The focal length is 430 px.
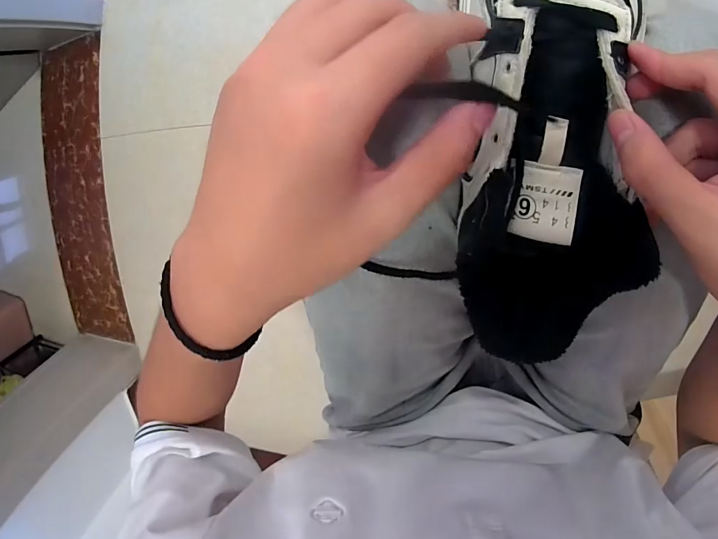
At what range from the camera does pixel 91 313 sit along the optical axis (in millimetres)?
1084

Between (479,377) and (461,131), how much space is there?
29.3 cm

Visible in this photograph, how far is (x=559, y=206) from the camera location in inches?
7.47

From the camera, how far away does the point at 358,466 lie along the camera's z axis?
0.280 m

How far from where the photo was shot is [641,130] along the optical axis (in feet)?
0.431

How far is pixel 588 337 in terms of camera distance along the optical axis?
263mm

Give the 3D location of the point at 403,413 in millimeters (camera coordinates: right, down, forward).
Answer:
(36, 126, 362)

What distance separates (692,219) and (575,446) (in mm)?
272

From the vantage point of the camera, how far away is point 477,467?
0.913 ft

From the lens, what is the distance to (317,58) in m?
0.117

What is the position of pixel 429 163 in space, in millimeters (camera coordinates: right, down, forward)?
(24, -37, 144)

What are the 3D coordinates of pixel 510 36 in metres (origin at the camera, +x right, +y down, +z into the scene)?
(0.059, -0.097, 0.150)

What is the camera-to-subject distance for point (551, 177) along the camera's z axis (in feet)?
0.617

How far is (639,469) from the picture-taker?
9.79 inches
